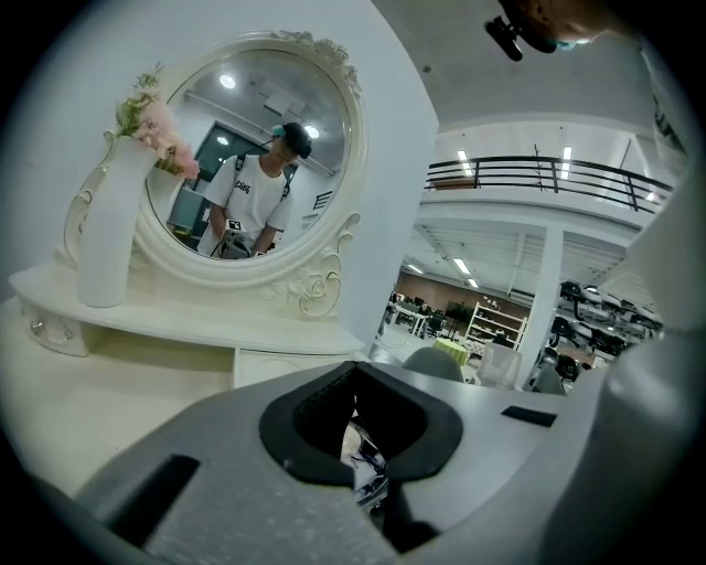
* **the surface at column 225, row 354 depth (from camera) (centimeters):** 23
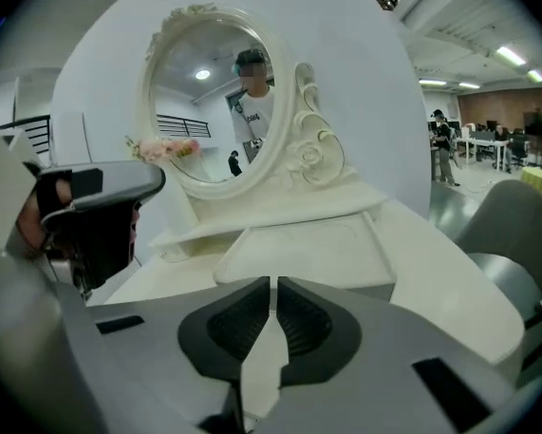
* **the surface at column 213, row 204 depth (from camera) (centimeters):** 44
